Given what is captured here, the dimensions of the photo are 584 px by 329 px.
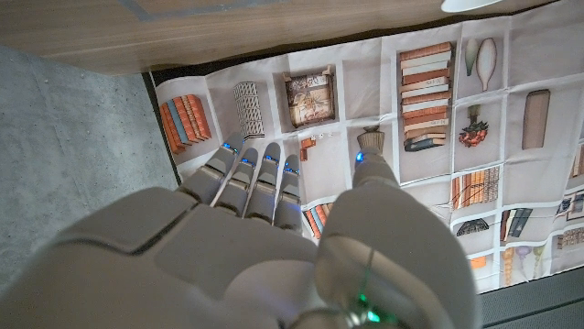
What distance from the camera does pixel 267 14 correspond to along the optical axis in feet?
1.160

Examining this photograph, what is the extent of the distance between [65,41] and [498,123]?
103.1cm

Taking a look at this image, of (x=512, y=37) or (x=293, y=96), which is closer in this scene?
(x=293, y=96)

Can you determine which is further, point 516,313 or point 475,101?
point 516,313

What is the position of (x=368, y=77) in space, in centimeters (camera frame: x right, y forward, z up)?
(20.3, 55.1, 21.4)

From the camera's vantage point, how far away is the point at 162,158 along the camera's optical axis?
734mm

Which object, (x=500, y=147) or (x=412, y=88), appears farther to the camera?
(x=500, y=147)

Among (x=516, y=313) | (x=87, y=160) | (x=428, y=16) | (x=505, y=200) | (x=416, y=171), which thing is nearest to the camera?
(x=87, y=160)

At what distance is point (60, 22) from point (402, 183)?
0.777 metres

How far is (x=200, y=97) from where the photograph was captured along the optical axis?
1.730ft

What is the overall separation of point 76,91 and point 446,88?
2.932ft

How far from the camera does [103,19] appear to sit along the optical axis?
0.287 m

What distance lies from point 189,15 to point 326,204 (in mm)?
521

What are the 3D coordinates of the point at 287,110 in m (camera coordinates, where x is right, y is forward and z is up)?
(-0.011, 0.539, 0.131)

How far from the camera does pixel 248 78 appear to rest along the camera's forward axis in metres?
0.523

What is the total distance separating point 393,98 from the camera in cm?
56.7

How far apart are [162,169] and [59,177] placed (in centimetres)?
36.2

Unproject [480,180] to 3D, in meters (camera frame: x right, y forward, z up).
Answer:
(0.594, 0.652, -0.046)

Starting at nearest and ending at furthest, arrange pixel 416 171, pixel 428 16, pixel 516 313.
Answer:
pixel 428 16, pixel 416 171, pixel 516 313

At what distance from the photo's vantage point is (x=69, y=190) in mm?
377

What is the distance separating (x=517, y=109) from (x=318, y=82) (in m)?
0.613

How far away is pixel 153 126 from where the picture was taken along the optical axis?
0.703m

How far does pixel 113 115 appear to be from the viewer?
528 mm
